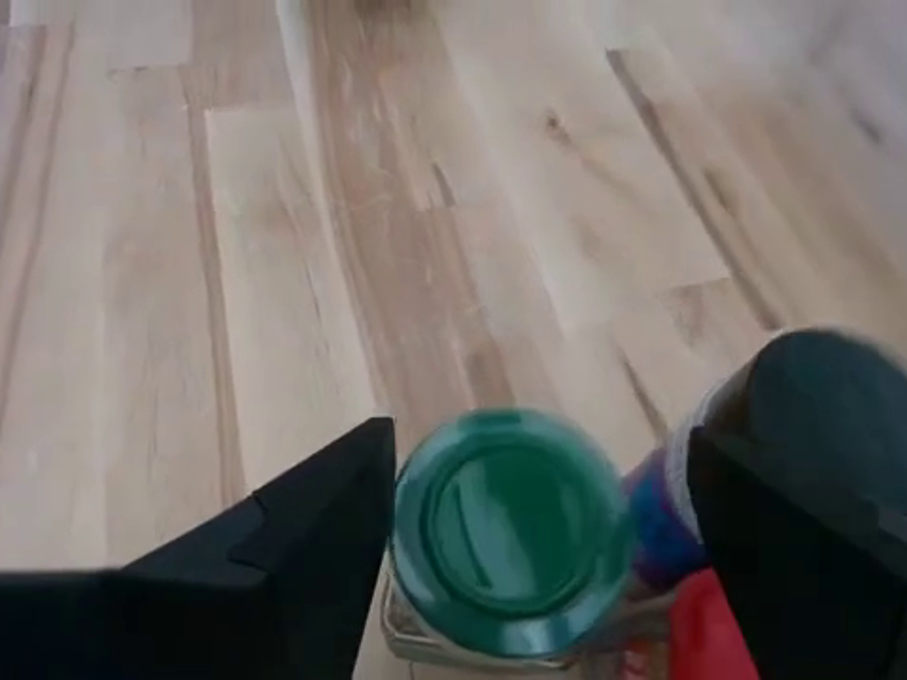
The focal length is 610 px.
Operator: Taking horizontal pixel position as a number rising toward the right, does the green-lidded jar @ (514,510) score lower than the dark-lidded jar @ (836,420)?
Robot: yes
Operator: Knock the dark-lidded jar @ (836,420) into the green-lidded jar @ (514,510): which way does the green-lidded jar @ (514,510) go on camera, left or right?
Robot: left
